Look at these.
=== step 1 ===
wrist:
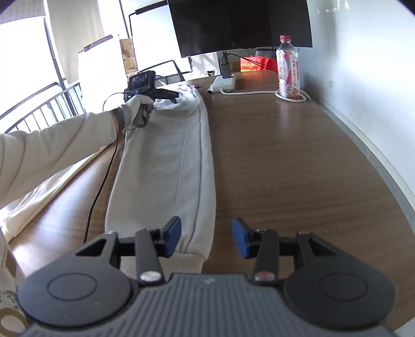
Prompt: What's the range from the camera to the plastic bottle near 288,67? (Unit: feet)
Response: 1.6 feet

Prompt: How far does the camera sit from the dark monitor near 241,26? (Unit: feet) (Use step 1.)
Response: 4.7 feet

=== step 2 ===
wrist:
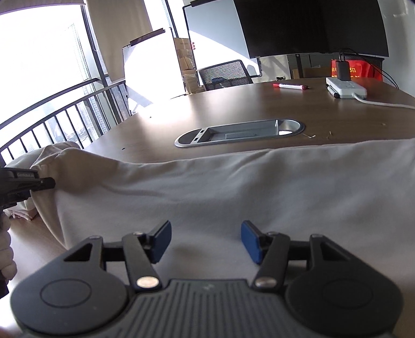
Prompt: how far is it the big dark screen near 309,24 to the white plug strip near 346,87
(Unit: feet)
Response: 4.2 feet

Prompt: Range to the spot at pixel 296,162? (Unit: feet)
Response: 0.7 feet

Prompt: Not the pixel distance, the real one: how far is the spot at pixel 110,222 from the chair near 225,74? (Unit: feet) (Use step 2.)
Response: 5.3 feet

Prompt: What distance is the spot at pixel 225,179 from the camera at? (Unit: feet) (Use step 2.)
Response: 0.7 feet

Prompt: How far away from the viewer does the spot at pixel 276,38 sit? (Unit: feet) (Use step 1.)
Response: 4.8 feet

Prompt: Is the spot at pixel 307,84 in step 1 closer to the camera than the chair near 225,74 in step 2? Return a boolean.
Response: false

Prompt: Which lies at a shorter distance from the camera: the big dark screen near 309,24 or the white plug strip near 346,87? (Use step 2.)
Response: the white plug strip

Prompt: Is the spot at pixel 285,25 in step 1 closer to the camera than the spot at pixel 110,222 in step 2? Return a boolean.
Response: false

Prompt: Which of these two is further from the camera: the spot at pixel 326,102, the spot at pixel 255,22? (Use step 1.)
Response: the spot at pixel 326,102

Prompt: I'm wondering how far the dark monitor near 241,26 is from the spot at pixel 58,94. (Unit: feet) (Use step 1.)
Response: 6.8 feet

